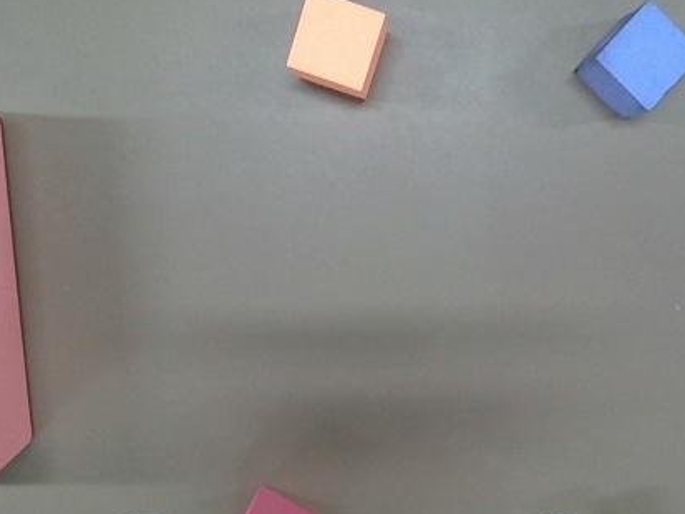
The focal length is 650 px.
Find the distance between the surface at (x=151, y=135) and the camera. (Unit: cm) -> 57.4 cm
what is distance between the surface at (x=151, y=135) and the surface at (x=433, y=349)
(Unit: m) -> 0.310 m
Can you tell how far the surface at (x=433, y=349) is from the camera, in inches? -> 22.7 in
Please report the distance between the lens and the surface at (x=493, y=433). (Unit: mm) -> 581 mm
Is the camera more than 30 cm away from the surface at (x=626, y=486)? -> yes
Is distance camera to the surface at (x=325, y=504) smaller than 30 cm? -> no
